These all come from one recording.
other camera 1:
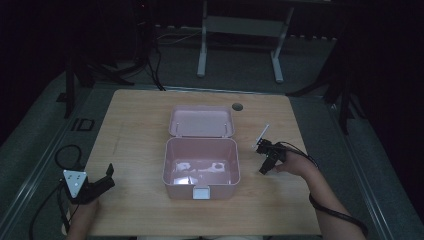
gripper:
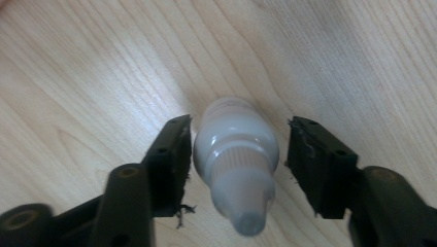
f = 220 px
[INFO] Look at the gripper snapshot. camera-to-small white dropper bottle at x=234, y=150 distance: 0.069 m
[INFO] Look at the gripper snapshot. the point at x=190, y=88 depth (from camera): 0.121 m
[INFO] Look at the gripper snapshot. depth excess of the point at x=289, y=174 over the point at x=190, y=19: 0.022 m
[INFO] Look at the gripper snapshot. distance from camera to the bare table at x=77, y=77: 0.120 m
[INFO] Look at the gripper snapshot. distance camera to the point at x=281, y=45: 0.116 m
